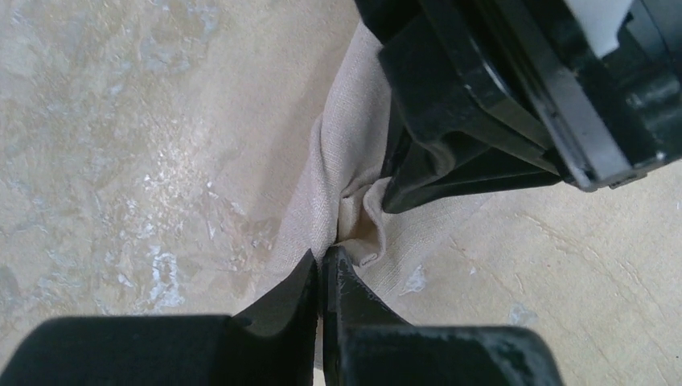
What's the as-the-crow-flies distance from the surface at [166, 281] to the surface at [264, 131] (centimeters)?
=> 9.7
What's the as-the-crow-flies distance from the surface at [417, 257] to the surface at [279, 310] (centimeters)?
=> 11.7
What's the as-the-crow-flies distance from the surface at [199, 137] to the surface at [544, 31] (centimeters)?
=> 16.4
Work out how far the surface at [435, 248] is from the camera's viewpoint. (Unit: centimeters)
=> 19.2
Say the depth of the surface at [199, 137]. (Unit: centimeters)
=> 17.7
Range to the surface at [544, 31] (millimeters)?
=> 53
